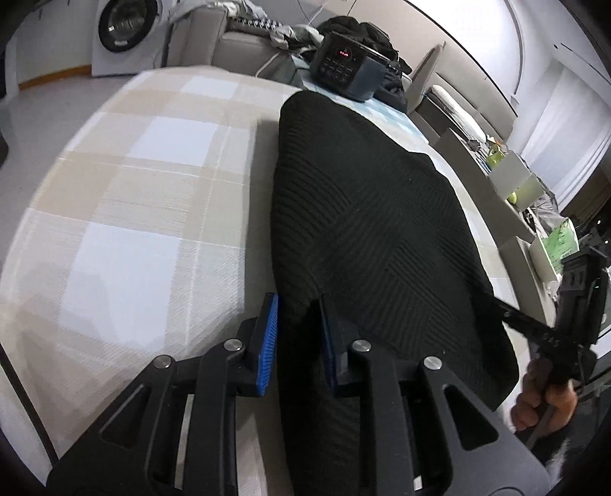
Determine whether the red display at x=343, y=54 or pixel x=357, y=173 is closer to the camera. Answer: pixel x=357, y=173
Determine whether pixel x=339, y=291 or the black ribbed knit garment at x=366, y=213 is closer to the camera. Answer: pixel x=339, y=291
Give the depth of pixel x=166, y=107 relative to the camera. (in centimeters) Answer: 23.5
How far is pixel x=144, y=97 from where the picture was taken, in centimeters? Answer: 23.3
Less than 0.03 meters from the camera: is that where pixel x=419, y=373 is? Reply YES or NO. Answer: NO
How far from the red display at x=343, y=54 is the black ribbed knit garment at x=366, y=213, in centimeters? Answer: 80.1
